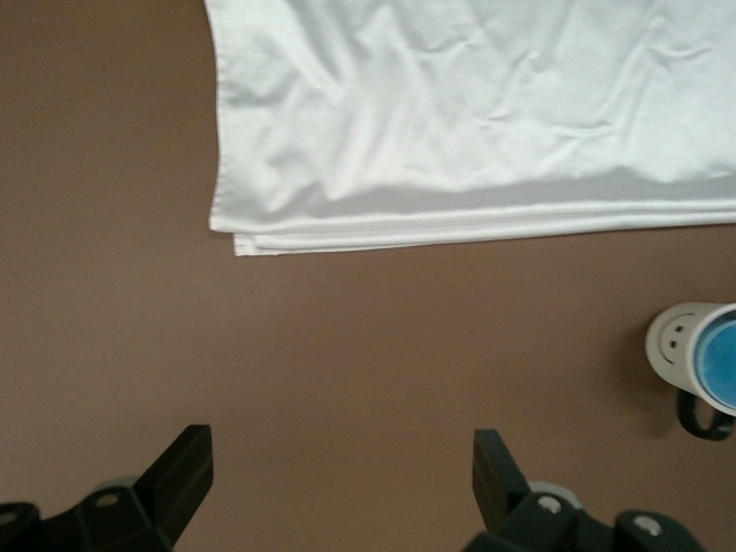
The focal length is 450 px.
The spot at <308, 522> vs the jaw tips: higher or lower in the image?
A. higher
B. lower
B. lower
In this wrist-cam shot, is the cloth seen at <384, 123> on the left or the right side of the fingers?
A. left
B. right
B. right
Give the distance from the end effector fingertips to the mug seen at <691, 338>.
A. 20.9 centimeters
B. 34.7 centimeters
B. 34.7 centimeters
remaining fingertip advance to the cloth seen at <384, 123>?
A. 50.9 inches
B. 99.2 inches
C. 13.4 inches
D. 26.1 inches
C. 13.4 inches
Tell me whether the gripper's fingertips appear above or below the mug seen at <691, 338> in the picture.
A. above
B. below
B. below
